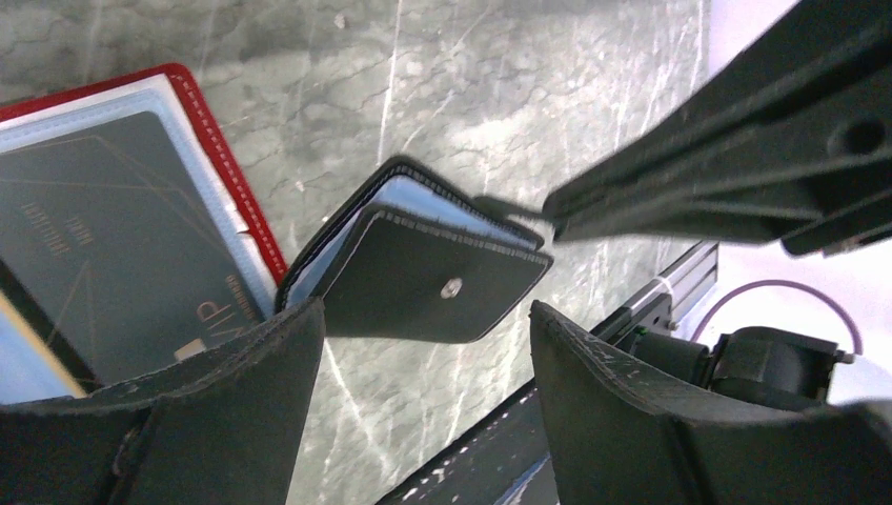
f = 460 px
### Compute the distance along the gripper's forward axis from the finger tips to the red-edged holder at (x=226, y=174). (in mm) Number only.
37

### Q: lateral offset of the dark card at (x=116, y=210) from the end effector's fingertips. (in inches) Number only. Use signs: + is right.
-3.5

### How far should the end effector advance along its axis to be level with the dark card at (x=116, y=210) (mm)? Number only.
11

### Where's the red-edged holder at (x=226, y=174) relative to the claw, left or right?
left

